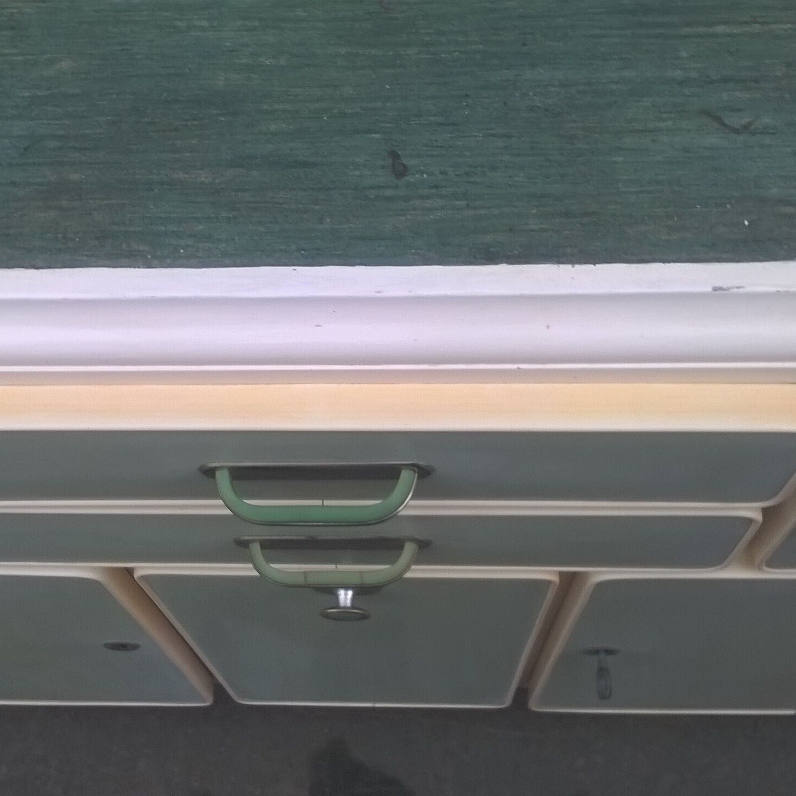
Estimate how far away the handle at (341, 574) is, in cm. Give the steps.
Endpoints: (237, 540), (425, 542)
Real span: about 10.4 cm
Span in the image = sqrt((425 - 237)^2 + (542 - 540)^2) = 188 px
Focal length: about 1240 px
Depth = focal length * real span / span in the image = 1240 * 10.4 / 188 = 68.6 cm
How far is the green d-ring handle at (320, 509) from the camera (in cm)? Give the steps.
Endpoints: (211, 471), (426, 471)
Real span: about 10.1 cm
Span in the image = 426 - 211 = 215 px
Depth = focal length * real span / span in the image = 1240 * 10.1 / 215 = 58.3 cm
